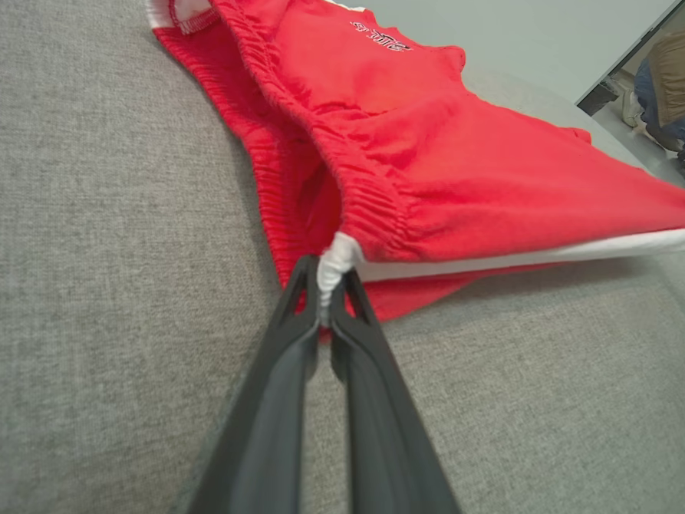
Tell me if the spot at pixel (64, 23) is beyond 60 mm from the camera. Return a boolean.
true
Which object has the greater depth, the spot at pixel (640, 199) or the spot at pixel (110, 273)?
Looks like the spot at pixel (640, 199).
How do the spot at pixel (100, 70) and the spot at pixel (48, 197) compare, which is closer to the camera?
The spot at pixel (48, 197) is closer.
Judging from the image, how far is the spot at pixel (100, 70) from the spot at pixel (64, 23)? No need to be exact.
It's about 36 mm.
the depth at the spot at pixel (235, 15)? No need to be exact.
About 160 mm.
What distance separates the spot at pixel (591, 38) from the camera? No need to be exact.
Close to 895 mm.
